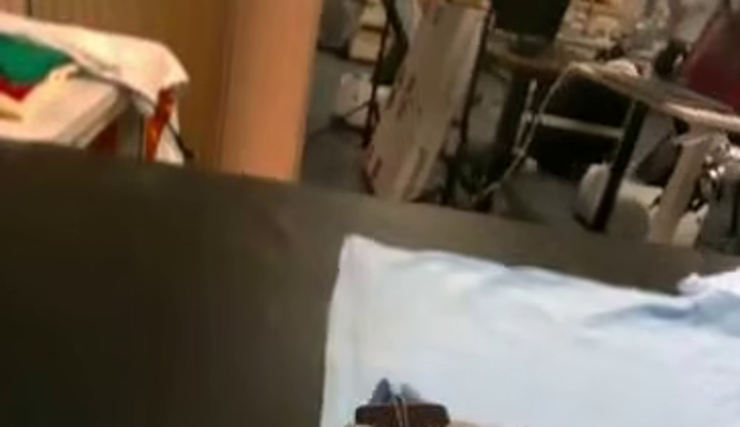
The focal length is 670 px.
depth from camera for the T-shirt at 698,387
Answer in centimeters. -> Approx. 43.9 cm
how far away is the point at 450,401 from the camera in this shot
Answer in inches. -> Approx. 14.6 in
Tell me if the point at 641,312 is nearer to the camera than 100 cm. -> Yep
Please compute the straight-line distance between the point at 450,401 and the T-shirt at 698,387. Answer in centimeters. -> Approx. 18.8 cm
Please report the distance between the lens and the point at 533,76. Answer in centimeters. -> Approx. 224.2 cm
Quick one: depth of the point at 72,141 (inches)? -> Approx. 28.1 in
